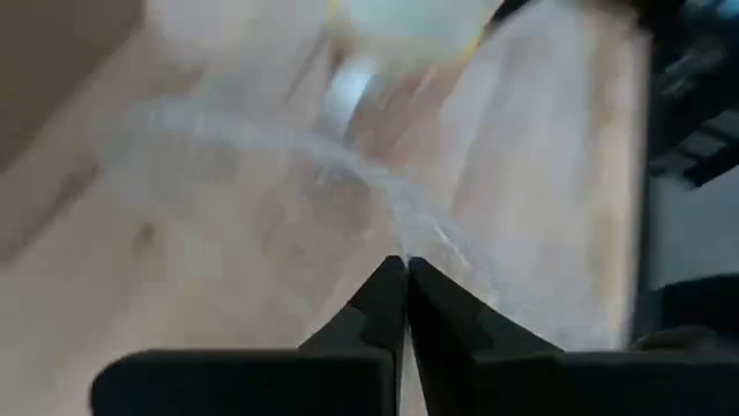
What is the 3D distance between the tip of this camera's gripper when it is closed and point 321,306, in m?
0.14

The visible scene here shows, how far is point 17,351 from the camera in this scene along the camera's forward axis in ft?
0.66

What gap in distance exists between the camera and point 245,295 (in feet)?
0.78

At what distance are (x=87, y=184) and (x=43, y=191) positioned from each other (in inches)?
0.99

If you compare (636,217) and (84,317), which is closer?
(84,317)

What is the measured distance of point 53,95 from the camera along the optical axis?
0.28 meters

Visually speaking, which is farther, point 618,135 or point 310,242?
point 618,135

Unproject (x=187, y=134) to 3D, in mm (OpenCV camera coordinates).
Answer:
(-143, -59, 287)

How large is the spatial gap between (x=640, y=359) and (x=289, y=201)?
255 millimetres

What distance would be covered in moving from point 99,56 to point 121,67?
0.072 feet

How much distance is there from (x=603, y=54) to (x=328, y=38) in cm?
32.7

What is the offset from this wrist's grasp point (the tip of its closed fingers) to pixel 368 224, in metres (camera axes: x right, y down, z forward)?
(-0.013, -0.009, 0.166)

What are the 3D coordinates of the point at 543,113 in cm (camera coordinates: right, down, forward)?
(17.0, -9.7, 37.0)

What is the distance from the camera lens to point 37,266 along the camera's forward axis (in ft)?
0.73

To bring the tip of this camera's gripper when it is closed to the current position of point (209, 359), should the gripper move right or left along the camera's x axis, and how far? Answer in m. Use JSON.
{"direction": "left", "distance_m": 0.025}

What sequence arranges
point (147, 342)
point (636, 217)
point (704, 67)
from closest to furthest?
point (147, 342), point (636, 217), point (704, 67)

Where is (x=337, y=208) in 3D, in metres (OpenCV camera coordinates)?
(-0.026, -0.002, 0.278)

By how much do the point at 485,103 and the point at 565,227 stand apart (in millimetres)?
140

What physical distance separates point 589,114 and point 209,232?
0.38 m

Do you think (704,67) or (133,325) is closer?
(133,325)

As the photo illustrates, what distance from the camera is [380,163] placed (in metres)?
0.30

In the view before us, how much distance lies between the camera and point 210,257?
244 millimetres

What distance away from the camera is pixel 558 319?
0.26 metres

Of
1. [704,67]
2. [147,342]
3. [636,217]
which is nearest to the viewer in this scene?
[147,342]

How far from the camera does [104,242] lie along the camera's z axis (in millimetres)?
237

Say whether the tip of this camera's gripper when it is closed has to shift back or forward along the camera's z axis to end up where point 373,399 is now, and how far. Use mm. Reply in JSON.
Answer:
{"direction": "back", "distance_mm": 75}

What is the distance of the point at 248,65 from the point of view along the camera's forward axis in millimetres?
333
